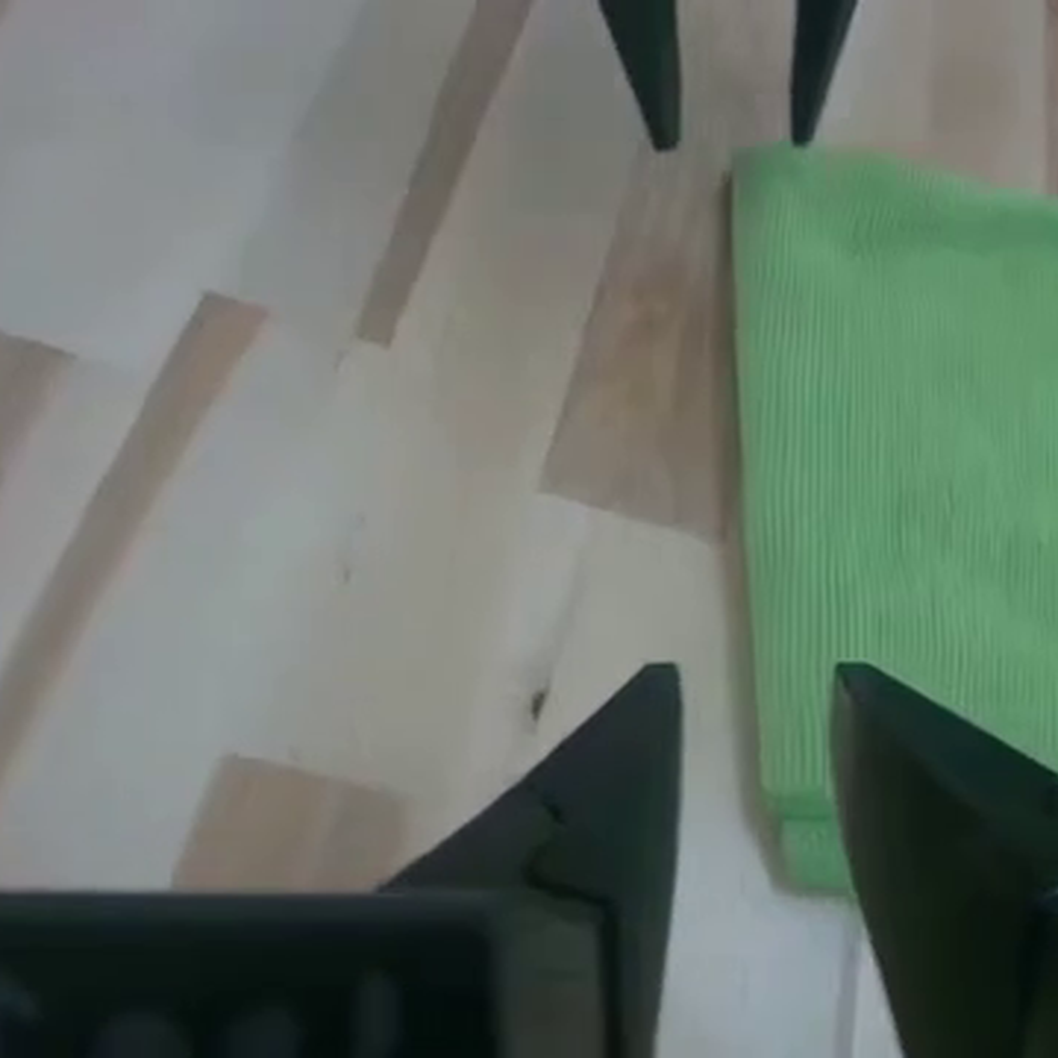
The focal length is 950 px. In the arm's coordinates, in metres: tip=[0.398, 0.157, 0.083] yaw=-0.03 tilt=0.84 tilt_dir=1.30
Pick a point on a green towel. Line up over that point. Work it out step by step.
Green towel: at (1015, 504)
Going straight down, the gripper lands at: (591, 825)
Error right in the picture ≈ 0.112 m
Error up in the picture ≈ 0.087 m
Picture right, in the arm's axes = (cos(yaw), sin(yaw)) = (cos(-0.03), sin(-0.03)) = (1.000, -0.030)
Picture up, in the arm's axes = (-sin(yaw), cos(yaw)) = (0.030, 1.000)
Move = error right × picture right + error up × picture up = 0.112 × (1.000, -0.030) + 0.087 × (0.030, 1.000) = (0.115, 0.084) m
Goal = tip + move = (0.398, 0.157) + (0.115, 0.084) = (0.513, 0.241) m
Length of the move = √(0.115² + 0.084²) = 0.142 m
Lined up before the move (within 0.02 m)? 0.142 ≥ 0.02, so no
